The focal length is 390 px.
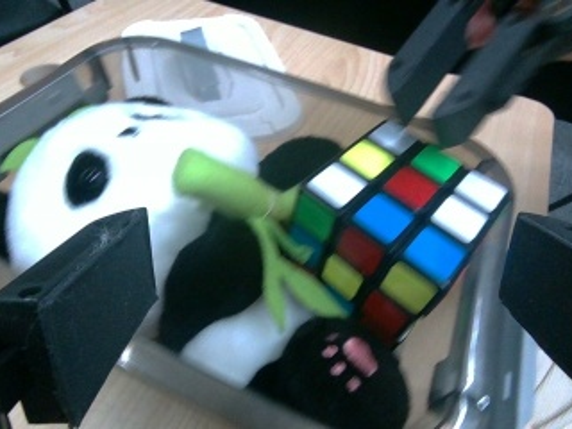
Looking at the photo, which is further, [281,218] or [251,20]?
[251,20]

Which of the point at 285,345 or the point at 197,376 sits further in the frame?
the point at 285,345

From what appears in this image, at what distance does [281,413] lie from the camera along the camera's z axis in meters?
0.110

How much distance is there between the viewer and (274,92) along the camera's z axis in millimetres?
224

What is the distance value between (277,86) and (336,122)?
40 mm

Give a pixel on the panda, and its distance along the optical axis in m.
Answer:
(134, 179), 0.165 m

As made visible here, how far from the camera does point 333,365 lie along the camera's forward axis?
0.405 ft

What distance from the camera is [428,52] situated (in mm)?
127

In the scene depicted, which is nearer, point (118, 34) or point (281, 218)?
point (281, 218)

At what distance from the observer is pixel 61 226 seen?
0.534 feet

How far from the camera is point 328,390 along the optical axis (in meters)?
0.119

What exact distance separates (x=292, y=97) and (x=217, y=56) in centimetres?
5.2

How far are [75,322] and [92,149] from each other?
0.131m

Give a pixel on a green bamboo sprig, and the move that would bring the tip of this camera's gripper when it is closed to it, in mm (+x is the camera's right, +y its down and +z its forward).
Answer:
(226, 188), offset (-33, -17, 28)

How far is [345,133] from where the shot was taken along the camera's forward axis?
0.218 m

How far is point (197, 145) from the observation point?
7.11 inches

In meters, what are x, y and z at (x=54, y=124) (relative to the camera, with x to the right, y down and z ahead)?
(-0.122, -0.048, 0.205)

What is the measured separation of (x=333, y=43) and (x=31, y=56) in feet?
1.169

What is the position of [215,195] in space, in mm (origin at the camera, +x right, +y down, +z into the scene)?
(-25, -7, 140)
